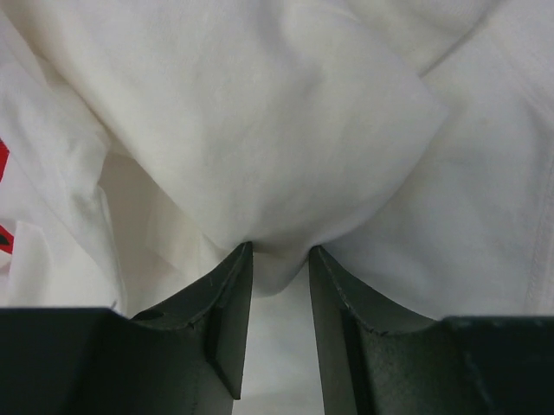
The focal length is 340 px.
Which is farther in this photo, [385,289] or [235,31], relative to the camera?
[385,289]

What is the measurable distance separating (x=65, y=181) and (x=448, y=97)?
0.14 m

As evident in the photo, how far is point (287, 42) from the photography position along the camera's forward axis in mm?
107

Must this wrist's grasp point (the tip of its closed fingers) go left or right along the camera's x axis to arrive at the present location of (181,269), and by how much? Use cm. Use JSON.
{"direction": "left", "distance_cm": 5.4}

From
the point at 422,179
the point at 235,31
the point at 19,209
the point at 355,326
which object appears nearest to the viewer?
the point at 355,326

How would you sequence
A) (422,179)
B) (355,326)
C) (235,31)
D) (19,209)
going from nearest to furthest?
(355,326), (235,31), (422,179), (19,209)

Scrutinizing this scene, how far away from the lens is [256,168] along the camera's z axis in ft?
0.40

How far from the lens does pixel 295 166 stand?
0.12m

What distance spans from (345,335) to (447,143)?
9.1 centimetres

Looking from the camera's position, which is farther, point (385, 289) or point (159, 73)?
point (385, 289)

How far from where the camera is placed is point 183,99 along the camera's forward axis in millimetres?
114

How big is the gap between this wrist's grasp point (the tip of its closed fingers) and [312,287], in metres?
0.02

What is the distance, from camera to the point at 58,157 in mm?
112

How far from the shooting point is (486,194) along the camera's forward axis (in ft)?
0.40

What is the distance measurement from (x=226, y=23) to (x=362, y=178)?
6.6 centimetres

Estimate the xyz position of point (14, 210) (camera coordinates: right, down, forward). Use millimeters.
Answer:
(-133, -1, 166)

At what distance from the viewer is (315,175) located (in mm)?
120

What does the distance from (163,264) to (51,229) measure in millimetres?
56

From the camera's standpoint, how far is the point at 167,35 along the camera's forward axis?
0.349 feet

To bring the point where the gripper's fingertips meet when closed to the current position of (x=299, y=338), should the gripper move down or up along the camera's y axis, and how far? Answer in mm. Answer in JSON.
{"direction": "down", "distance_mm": 43}

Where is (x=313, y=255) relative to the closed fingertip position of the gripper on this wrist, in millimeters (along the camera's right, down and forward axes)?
(13, -2, -18)

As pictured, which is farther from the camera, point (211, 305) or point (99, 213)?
point (99, 213)

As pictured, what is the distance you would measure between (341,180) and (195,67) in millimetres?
61

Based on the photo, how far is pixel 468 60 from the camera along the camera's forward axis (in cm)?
11.7

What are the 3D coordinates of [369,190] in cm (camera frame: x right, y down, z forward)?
(3.0, -0.8, 12.1)

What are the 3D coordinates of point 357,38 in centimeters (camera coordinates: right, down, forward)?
(2.3, -5.5, 10.7)

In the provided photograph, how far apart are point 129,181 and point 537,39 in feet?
0.59
